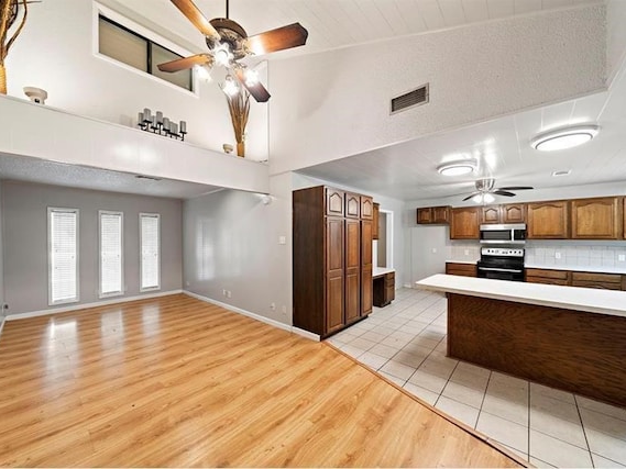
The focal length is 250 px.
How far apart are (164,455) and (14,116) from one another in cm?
303

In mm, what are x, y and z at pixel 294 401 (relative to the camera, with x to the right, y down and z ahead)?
(-168, 1499, 2275)

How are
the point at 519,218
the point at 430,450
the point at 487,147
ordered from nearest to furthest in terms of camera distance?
the point at 430,450, the point at 487,147, the point at 519,218

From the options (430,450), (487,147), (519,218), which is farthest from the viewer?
(519,218)

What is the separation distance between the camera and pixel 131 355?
3.14 metres

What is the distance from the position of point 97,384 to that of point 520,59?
4689 millimetres

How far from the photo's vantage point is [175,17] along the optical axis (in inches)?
139

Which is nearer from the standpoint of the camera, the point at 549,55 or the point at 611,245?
the point at 549,55

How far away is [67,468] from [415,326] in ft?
13.3

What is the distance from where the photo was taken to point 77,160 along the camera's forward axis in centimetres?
253

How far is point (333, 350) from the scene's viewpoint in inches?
129

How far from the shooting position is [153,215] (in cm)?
614

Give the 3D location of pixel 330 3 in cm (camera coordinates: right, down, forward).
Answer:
(16, -210, 231)

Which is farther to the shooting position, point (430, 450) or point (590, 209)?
point (590, 209)

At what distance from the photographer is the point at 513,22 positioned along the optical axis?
1923 mm

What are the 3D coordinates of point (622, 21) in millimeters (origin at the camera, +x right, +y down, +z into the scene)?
(1704, -1177, 1405)

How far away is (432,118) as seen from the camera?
2.37m

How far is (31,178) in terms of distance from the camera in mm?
4126

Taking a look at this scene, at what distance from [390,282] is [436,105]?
12.3 feet

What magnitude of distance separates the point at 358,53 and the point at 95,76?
141 inches

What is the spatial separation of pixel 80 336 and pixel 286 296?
119 inches

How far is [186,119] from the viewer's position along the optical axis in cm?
434
